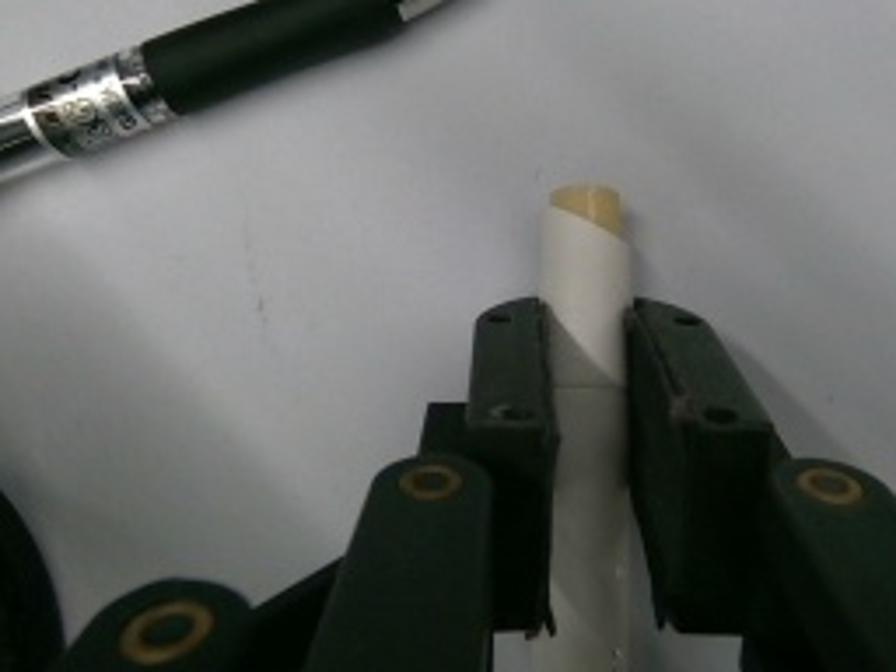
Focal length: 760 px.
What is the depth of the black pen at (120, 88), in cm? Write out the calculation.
True span: about 1.2 cm
Opposite edges: (109, 57), (138, 136)
Apparent span = sqrt((138 - 109)^2 + (136 - 57)^2) = 84 px
Depth = focal length * true span / apparent span = 760 * 1.2 / 84 = 10.9 cm
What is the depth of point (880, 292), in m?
0.112
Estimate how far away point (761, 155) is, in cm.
11.7
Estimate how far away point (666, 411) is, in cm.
7.7
